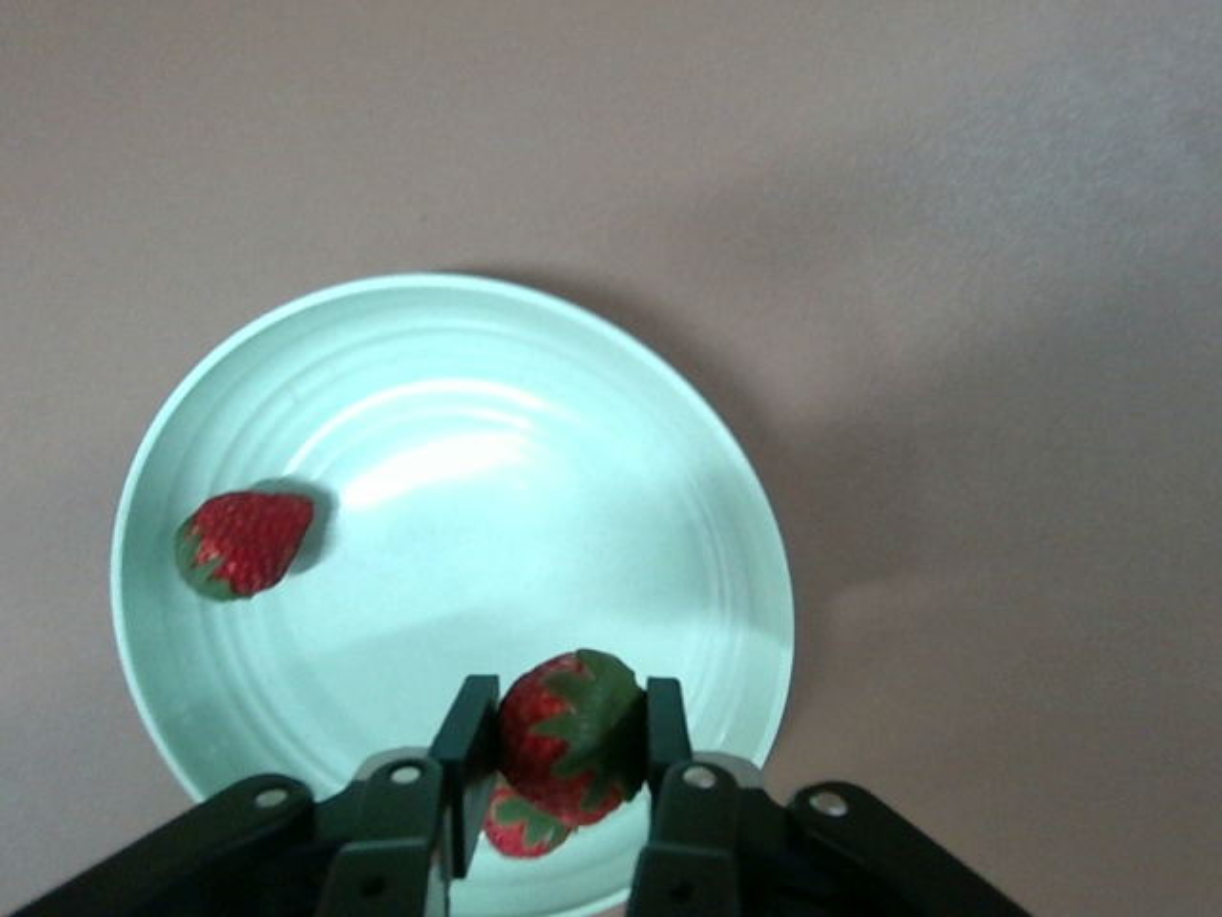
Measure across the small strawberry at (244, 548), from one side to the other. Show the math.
True size ~ 3.0 cm
Edges: (244, 491), (244, 597)
Size in pixels = 597 - 491 = 106 px
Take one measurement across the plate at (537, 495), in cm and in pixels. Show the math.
True size ~ 18.8 cm
Edges: (113, 556), (767, 504)
Size in pixels = sqrt((767 - 113)**2 + (556 - 504)**2) = 656 px
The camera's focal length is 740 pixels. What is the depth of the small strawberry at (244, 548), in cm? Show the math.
Depth = focal length * true size / size in pixels = 740 * 3.0 / 106 = 20.9 cm
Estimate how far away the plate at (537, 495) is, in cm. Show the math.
Depth = focal length * true size / size in pixels = 740 * 18.8 / 656 = 21.2 cm
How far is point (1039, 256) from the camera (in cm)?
20.2
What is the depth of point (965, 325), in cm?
20.7
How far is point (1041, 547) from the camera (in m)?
0.216
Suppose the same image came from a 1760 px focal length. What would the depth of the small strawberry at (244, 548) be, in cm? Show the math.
Depth = focal length * true size / size in pixels = 1760 * 3.0 / 106 = 49.8 cm
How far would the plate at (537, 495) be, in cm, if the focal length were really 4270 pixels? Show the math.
Depth = focal length * true size / size in pixels = 4270 * 18.8 / 656 = 122.4 cm
